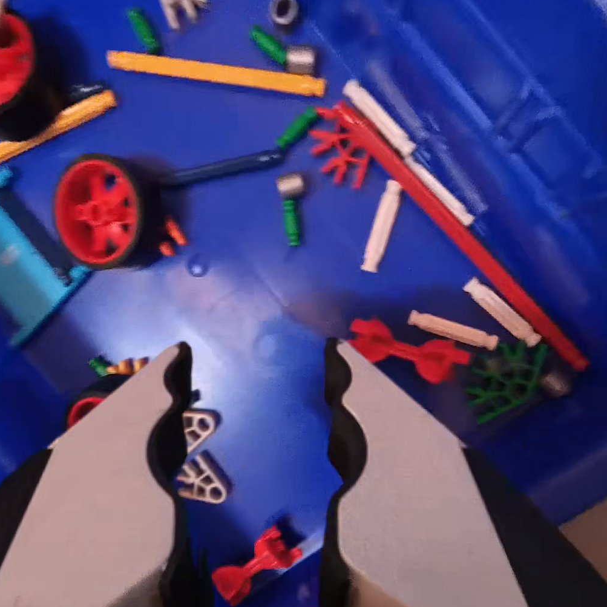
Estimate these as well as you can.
Input: Depth check: is the spot at pixel (600, 434) in front of the spot at pixel (347, 328) from the camera's point of view? (yes/no)
Output: yes
Input: Report the depth value at the spot at pixel (552, 66). A rough figure will do.
Output: approximately 0.12 m
Input: Nearer to camera: the spot at pixel (100, 302), or the spot at pixel (402, 508)?
Output: the spot at pixel (402, 508)
Input: How far into the scene is the spot at pixel (51, 468), counting from the camera? A rough figure will do.
Output: approximately 0.08 m
Input: How far away does the spot at pixel (224, 126) sit from the point where this was shot? A rough figure will do.
Output: approximately 0.21 m
Input: How much distance lies between the spot at pixel (552, 66) and the spot at pixel (402, 508), point to point? A rough figure will do.
Output: approximately 0.10 m
